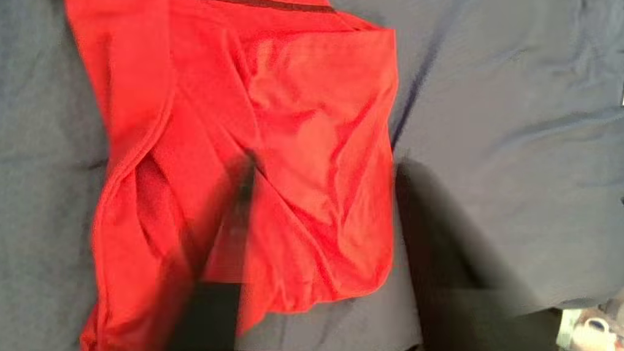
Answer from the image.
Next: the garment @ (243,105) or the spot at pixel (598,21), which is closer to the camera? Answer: The garment @ (243,105) is the nearer one.
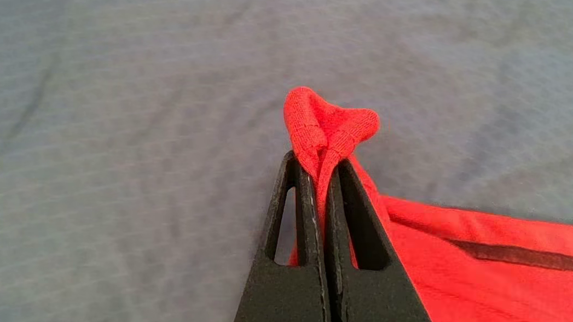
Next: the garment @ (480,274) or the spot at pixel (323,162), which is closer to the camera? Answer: The spot at pixel (323,162) is the nearer one.
